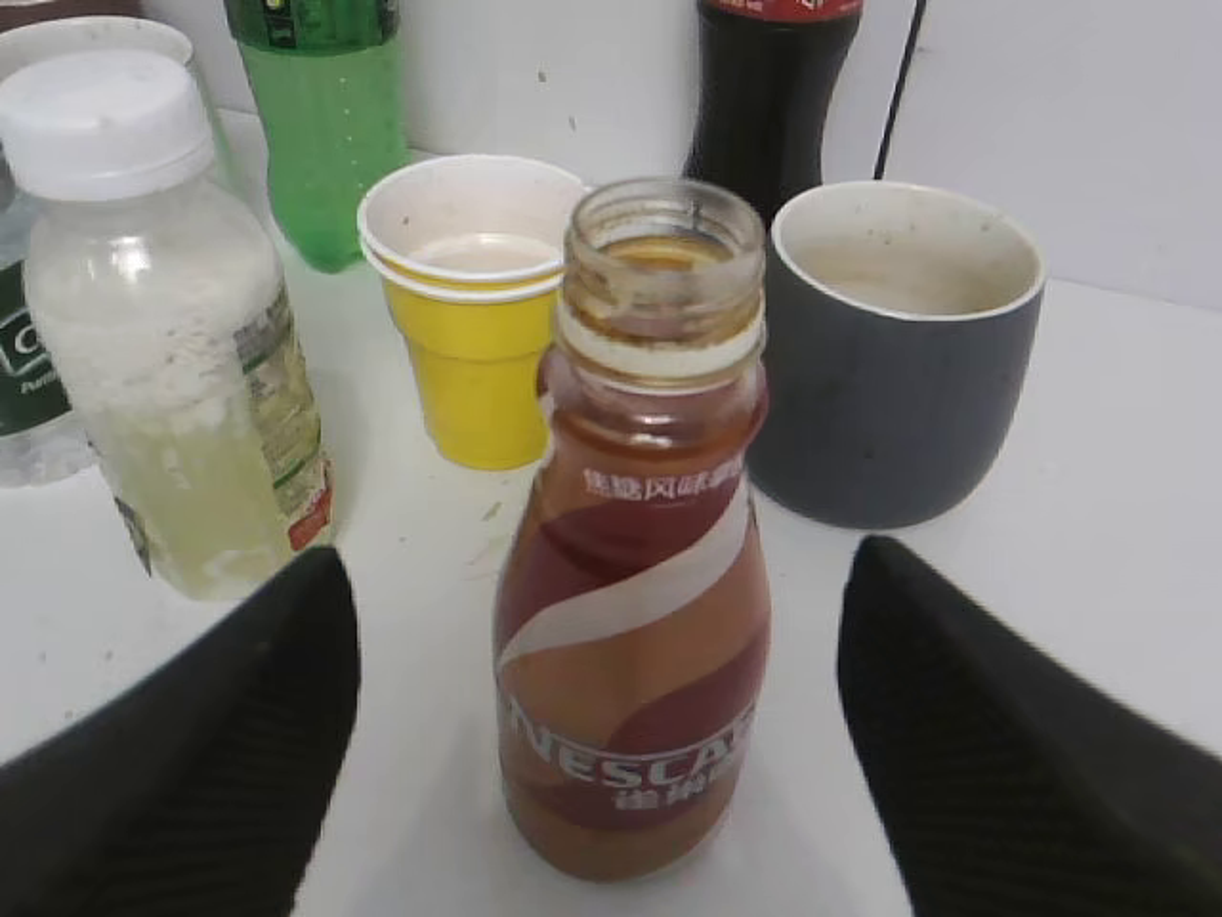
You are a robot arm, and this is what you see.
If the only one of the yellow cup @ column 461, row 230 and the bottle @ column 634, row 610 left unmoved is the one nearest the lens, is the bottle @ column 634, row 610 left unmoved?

Yes.

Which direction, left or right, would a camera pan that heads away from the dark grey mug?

Left.

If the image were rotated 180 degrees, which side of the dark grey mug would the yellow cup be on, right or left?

Right.

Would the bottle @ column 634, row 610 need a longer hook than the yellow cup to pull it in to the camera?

No.

